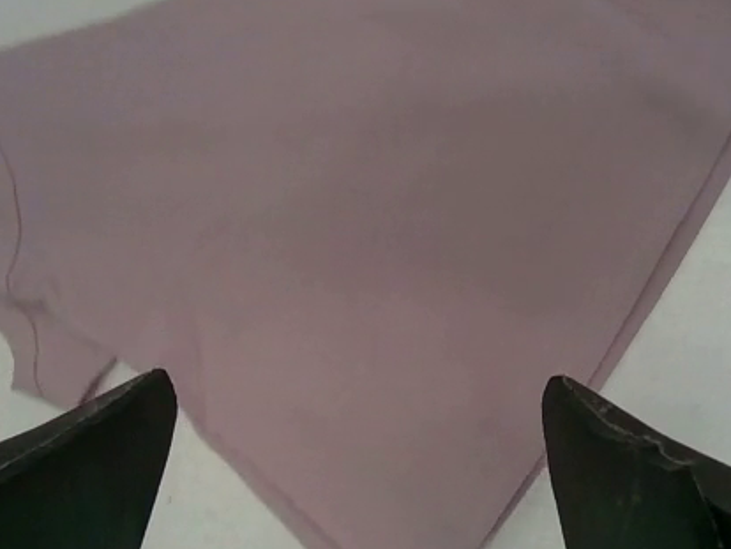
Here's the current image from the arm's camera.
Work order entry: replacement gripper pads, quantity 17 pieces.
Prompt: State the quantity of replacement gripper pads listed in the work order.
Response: The work order lists 17 pieces.

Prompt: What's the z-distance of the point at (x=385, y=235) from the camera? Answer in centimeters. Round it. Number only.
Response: 36

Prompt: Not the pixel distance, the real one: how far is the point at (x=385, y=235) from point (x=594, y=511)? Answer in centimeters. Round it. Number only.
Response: 26

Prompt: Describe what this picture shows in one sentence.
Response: A piece of plain mauve fabric lies on a white surface, with two dark gripper fingertips reaching in from the lower corners.

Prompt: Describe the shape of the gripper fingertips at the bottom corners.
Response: They are roughly triangular, tapering towards their tips.

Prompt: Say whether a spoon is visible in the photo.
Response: No, there is no spoon in view.

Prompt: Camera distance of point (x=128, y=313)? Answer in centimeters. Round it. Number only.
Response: 42

